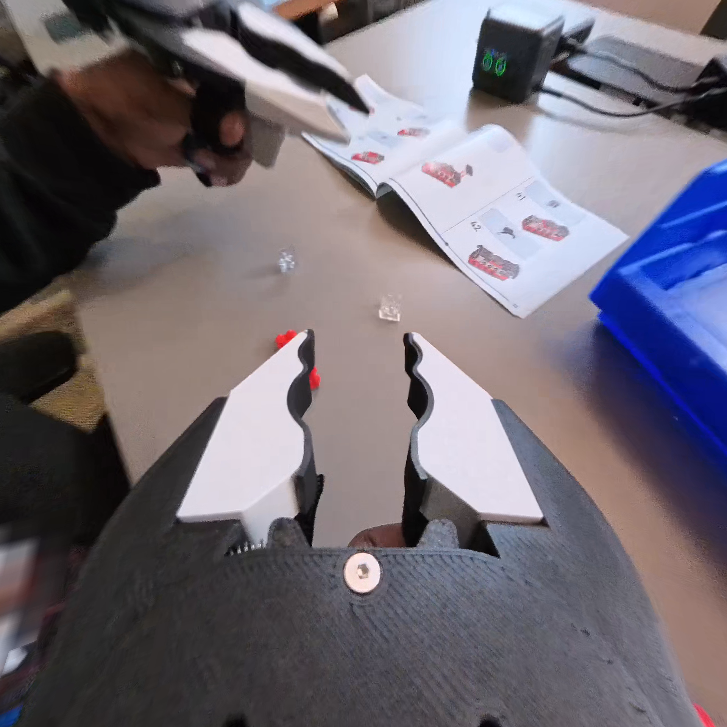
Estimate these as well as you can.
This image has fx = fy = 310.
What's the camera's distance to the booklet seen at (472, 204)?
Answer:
About 27.2 cm from the camera.
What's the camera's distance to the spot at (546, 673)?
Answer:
About 4.1 cm from the camera.
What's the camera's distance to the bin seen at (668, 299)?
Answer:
About 16.6 cm from the camera.
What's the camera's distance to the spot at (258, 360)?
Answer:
About 23.6 cm from the camera.
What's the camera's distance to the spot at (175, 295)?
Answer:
About 27.2 cm from the camera.
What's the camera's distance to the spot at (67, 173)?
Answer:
About 23.6 cm from the camera.
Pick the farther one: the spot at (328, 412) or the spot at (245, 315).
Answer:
The spot at (245, 315), I'd say.
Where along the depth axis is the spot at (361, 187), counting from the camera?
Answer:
That's 31.3 cm.
